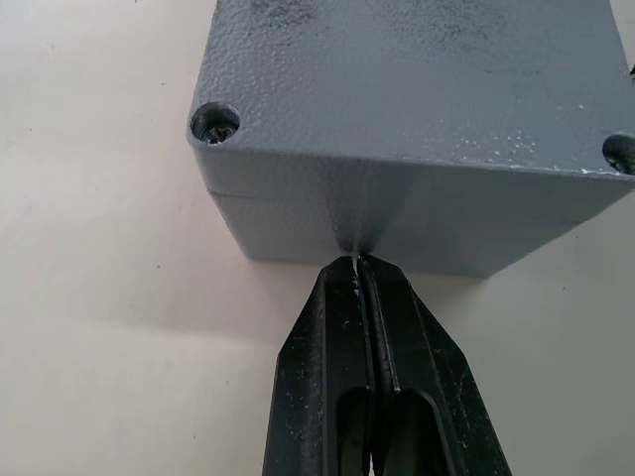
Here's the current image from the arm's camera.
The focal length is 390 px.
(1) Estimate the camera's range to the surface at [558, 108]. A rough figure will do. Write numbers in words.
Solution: sixty-seven millimetres
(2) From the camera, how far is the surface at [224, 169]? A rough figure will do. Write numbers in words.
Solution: sixty-seven millimetres
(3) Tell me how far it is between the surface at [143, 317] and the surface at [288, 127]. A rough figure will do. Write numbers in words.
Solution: eighty-four millimetres
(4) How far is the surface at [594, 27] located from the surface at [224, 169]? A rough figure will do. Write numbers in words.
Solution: seventy-four millimetres
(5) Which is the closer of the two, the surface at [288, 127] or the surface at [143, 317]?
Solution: the surface at [288, 127]
